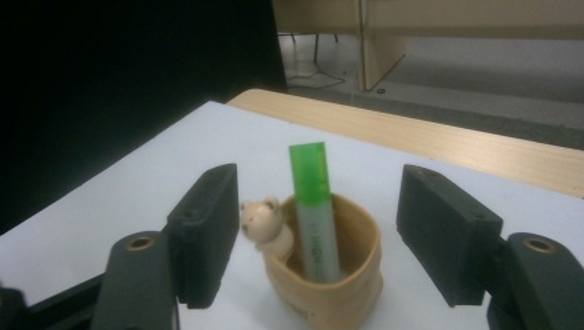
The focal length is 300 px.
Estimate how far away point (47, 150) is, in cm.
72.3
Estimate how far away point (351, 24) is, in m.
1.59
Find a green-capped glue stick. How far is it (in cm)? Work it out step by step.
Position in the image: (313, 206)
Endpoints: (297, 215), (333, 211)
Size in pixels = sqrt((333 - 297)**2 + (215 - 211)**2) = 36 px
Physical size ~ 2.4 cm
Depth = focal length * physical size / size in pixels = 300 * 2.4 / 36 = 20.0 cm
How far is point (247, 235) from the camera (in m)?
0.18
